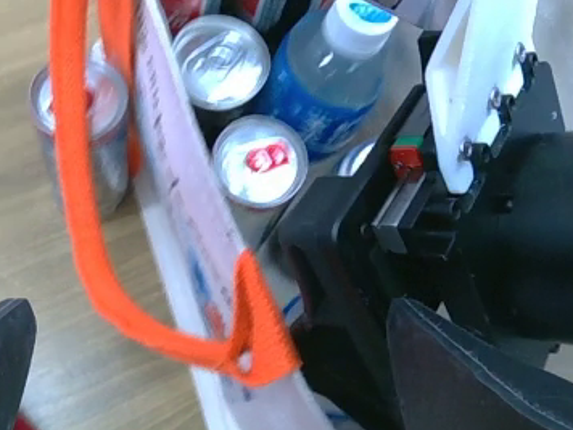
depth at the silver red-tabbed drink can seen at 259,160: 13.4 inches
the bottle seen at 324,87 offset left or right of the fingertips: 2.1 inches right
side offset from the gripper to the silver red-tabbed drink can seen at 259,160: 0.8 inches right
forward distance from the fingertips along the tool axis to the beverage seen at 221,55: 8.3 inches
